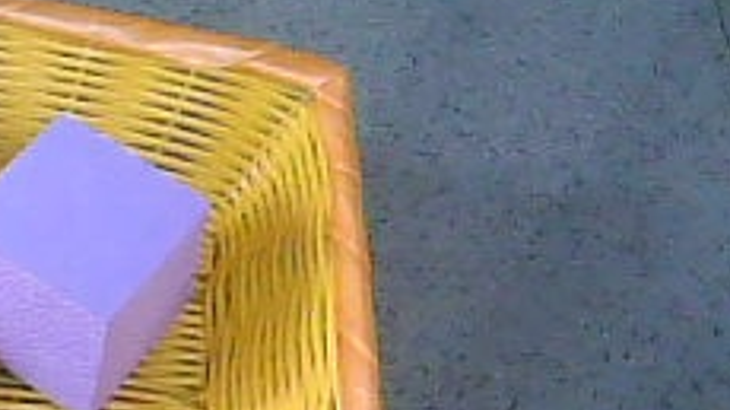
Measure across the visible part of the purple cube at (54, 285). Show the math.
Actual size ~ 7.9 cm
Endpoints: (3, 362), (141, 156)
Size in pixels = sqrt((141 - 3)**2 + (362 - 156)**2) = 248 px
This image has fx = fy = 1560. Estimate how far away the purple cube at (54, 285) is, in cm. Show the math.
Depth = focal length * actual size / size in pixels = 1560 * 7.9 / 248 = 49.7 cm
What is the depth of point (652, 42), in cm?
70.3
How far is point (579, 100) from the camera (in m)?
0.671
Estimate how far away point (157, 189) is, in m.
0.496
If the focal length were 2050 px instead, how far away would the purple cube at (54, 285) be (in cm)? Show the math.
Depth = focal length * actual size / size in pixels = 2050 * 7.9 / 248 = 65.3 cm
